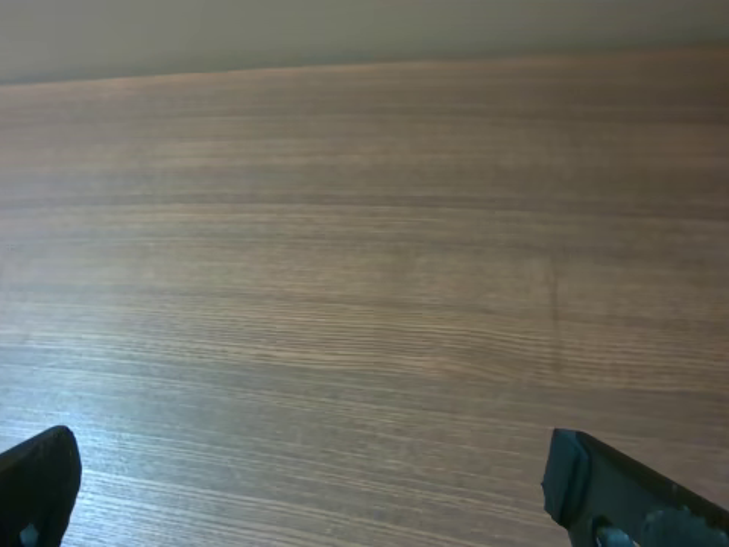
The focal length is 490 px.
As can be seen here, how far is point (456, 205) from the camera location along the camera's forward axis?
404 millimetres

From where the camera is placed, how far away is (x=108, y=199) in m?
0.44

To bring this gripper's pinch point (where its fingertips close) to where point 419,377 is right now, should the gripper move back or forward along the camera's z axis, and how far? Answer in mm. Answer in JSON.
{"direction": "forward", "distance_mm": 217}

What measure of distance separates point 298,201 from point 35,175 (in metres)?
0.29

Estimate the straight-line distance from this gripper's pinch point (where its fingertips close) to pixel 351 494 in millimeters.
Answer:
195

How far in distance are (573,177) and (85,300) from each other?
40.3cm

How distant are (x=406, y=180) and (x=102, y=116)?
0.36m

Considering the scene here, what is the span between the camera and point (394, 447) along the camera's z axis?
28.4 centimetres

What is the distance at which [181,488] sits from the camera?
0.900 feet

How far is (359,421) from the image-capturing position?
29.5cm

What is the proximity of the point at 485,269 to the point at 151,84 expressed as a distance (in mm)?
462

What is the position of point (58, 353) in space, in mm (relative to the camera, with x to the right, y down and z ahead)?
(-222, 58, 337)

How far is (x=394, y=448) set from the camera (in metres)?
0.28

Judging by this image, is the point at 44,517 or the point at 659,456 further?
the point at 659,456

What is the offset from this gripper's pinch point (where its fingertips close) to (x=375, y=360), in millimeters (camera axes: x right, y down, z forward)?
(16, 22, 225)

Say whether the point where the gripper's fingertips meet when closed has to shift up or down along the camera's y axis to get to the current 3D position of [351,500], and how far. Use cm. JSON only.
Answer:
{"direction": "down", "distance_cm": 8.8}

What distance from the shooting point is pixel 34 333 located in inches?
13.74

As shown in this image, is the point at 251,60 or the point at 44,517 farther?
the point at 251,60

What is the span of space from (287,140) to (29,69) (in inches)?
15.91

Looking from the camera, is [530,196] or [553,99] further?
[553,99]

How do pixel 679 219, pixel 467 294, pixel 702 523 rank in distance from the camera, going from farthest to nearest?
pixel 679 219
pixel 467 294
pixel 702 523

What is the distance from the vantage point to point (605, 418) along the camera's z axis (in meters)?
0.29

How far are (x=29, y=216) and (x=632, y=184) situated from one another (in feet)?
1.73

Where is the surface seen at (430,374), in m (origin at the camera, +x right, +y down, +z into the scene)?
(0.040, 0.063, 0.311)

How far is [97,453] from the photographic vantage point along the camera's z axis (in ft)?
0.95

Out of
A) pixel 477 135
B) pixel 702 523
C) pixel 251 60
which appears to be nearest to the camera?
pixel 702 523

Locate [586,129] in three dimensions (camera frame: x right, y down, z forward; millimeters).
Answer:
(196, -127, 453)
